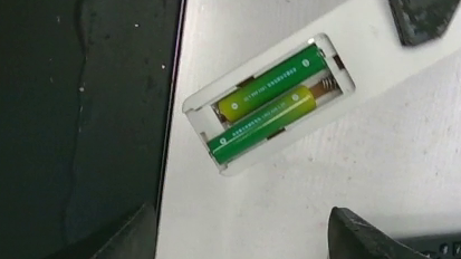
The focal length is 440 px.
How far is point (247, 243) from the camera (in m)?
0.342
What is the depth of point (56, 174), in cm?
32.8
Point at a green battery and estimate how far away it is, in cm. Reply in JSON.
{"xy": [307, 63], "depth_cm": 15.8}
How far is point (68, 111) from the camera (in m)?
0.322
